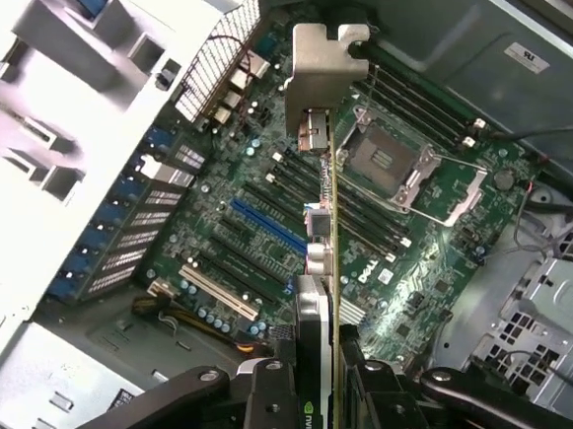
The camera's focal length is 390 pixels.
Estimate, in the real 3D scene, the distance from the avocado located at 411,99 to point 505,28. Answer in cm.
Not in frame
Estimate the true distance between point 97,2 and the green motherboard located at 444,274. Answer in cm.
41.7 centimetres
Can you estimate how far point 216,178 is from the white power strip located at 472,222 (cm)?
No white power strip in view
